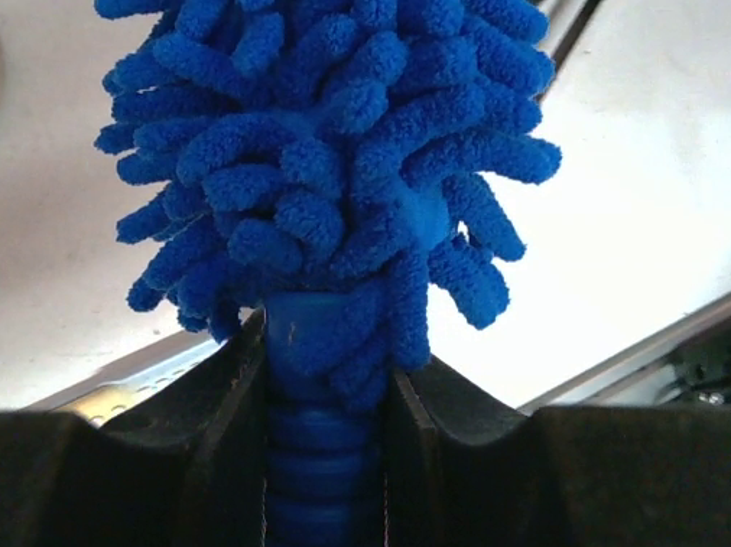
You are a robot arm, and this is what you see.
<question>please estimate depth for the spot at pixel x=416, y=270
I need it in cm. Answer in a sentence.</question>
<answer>Judging by eye, the spot at pixel x=416, y=270 is 10.2 cm from the camera.</answer>
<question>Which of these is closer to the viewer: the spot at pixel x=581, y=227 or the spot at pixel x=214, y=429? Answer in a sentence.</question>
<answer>Between the spot at pixel x=581, y=227 and the spot at pixel x=214, y=429, the one that comes first in depth is the spot at pixel x=214, y=429.</answer>
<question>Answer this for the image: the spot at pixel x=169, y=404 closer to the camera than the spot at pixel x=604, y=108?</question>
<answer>yes</answer>
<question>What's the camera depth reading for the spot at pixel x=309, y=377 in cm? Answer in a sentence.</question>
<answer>Judging by eye, the spot at pixel x=309, y=377 is 10.2 cm from the camera.</answer>
